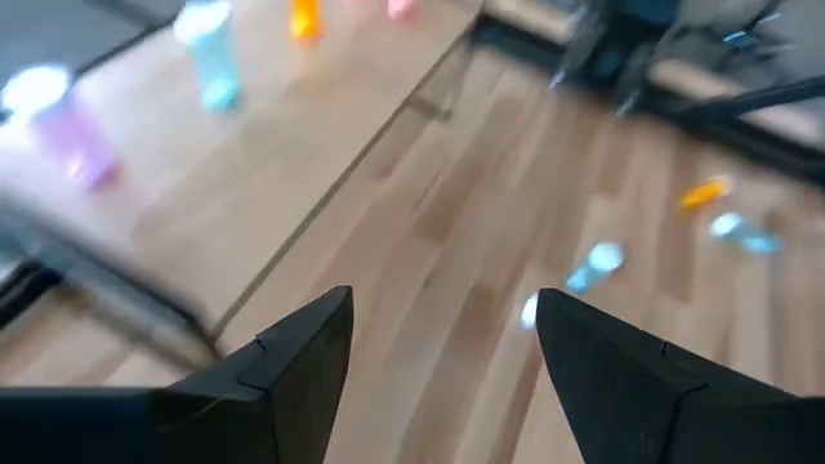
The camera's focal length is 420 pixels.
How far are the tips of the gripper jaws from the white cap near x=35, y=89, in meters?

0.227

